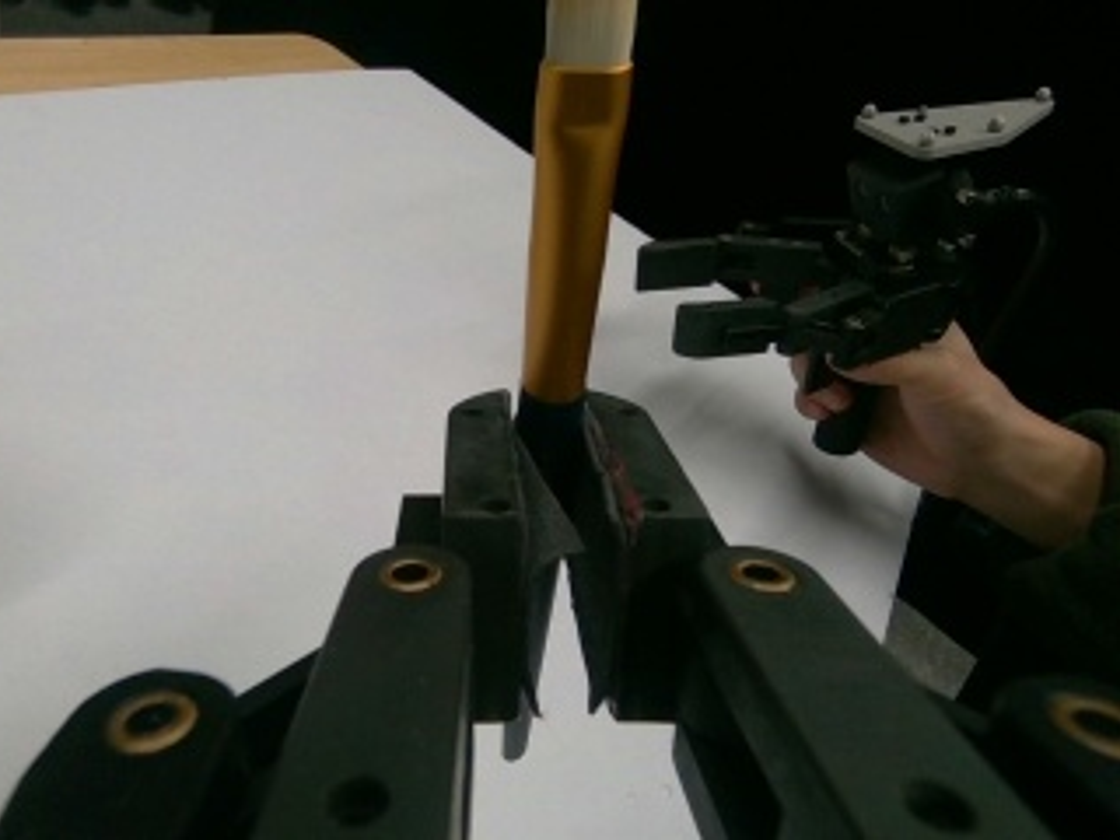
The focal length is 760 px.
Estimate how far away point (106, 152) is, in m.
0.39
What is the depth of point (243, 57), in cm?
57.1
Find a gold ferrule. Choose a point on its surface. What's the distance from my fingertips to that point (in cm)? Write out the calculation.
Where the fingertips would meet: pixel (531, 470), depth: about 11.4 cm
Gold ferrule: pixel (582, 96), depth: about 7.5 cm
Ahead = object depth - fingertip depth = 7.5 - 11.4 = -3.9 cm
Right of the fingertips: about 0.2 cm
Down from the fingertips: about -4.0 cm
Total distance = sqrt(ahead^2 + right^2 + down^2) = sqrt((-3.9)^2 + 0.2^2 + (-4.0)^2) = 5.6 cm
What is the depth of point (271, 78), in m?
0.52
